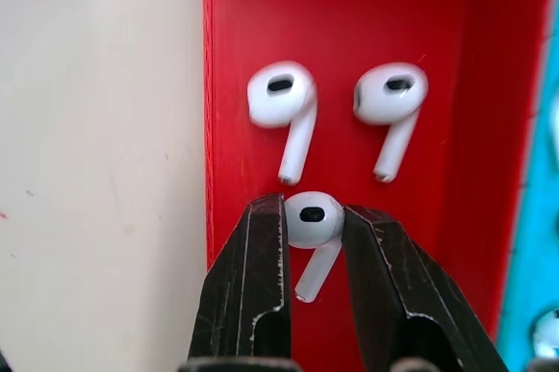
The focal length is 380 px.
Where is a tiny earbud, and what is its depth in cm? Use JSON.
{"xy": [283, 99], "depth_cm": 8.8}
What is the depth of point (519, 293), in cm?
11.7
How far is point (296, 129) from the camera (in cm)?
9.6
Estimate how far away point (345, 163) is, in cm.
10.6
